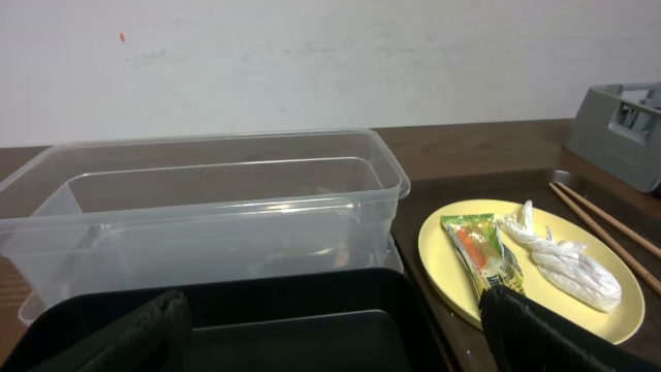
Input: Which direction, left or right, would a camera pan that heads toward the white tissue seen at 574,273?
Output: right
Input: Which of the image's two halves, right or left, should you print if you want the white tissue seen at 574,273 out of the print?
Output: left
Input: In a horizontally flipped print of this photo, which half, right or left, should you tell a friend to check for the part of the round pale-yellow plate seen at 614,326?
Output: left
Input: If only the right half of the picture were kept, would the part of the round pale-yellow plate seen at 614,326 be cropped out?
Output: no
